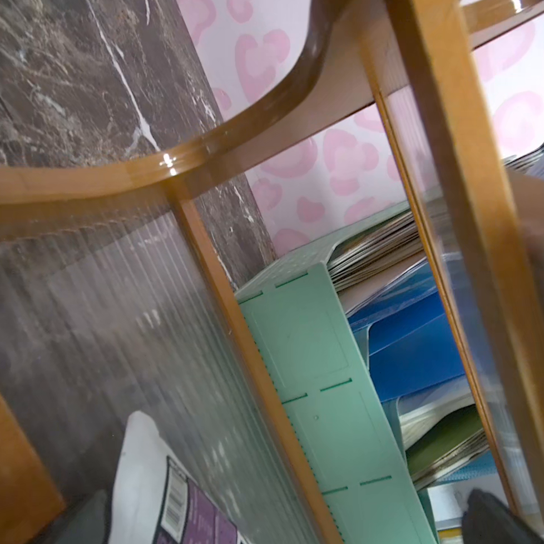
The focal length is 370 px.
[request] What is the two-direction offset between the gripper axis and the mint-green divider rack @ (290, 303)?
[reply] The gripper should go 0.1 inches right and 1.0 inches down.
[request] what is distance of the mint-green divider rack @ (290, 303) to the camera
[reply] Its depth is about 9.9 inches.
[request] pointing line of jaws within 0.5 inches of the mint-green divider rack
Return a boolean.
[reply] false
